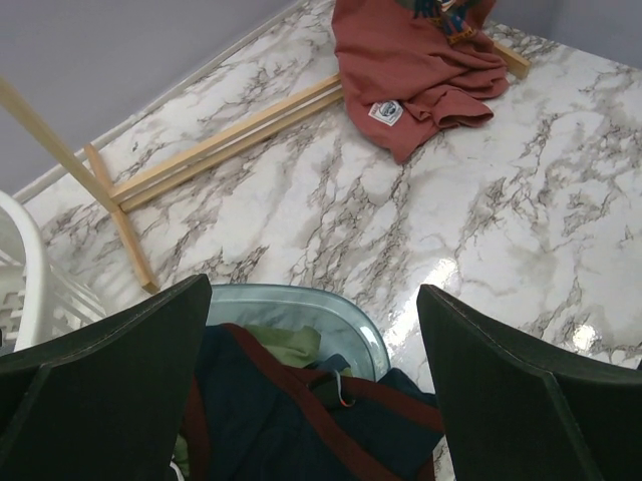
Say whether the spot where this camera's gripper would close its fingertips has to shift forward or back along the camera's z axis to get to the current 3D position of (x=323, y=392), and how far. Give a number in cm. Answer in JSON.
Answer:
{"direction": "forward", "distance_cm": 16.8}

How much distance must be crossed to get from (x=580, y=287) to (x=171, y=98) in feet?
2.088

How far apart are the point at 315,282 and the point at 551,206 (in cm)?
29.5

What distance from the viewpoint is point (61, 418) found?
2.78 inches

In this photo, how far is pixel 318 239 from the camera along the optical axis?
0.473 metres

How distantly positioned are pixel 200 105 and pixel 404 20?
0.334m

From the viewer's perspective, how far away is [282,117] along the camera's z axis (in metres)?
0.551

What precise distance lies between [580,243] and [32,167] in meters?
0.735

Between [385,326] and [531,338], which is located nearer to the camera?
[531,338]

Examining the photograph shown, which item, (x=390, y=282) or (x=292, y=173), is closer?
(x=390, y=282)

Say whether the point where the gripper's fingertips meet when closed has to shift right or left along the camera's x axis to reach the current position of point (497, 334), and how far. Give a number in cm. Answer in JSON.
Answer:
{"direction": "right", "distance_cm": 4.7}

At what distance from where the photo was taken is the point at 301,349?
0.365 metres

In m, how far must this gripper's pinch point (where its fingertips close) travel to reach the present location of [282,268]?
0.312

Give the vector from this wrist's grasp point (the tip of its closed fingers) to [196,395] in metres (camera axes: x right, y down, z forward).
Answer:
(-0.100, 0.107, 0.178)

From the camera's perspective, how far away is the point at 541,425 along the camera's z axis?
62mm

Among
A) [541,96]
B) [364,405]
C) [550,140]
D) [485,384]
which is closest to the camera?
[485,384]

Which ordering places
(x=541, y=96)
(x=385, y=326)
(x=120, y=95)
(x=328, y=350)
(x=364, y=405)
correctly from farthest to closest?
(x=120, y=95) → (x=541, y=96) → (x=385, y=326) → (x=328, y=350) → (x=364, y=405)

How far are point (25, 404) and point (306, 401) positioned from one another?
0.930ft

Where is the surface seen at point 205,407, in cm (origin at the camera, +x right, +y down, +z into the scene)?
(-9.9, 13.5, 32.6)

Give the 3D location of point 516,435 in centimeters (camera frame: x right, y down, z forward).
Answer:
(3.5, 3.5, 7.1)

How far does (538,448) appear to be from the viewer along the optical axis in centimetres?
6.5

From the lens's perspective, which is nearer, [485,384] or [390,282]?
[485,384]

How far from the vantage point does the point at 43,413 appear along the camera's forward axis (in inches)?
2.61

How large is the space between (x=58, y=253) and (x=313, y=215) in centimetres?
33.2

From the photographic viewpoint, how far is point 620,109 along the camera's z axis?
533mm

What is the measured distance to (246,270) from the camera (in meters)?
0.461

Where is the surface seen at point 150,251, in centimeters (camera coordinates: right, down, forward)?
(-21.5, 0.7, 48.8)
